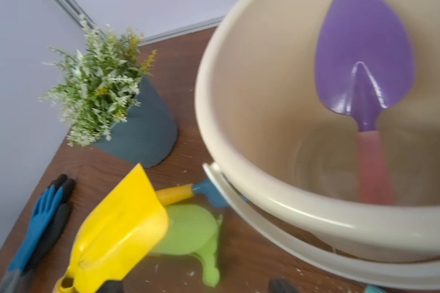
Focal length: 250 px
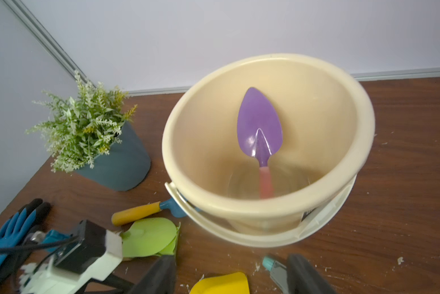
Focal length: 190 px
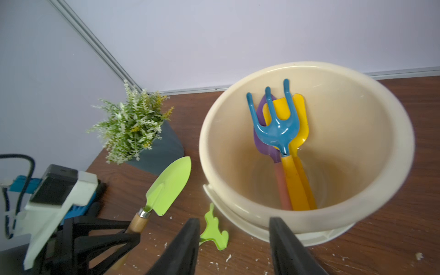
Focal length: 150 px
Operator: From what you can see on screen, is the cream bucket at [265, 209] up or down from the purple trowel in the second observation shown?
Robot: Down.
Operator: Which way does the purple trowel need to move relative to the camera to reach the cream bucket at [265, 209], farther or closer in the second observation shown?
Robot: Closer.
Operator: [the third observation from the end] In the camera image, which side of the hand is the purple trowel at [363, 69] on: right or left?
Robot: Right.
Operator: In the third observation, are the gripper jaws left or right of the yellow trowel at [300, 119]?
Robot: Left.
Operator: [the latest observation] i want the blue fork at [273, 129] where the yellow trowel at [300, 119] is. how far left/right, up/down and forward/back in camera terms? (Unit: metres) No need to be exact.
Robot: Right: 0.04 m, up: 0.01 m and forward: 0.01 m.
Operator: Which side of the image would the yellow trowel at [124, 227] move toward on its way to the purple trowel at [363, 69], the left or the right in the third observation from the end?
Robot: Right.
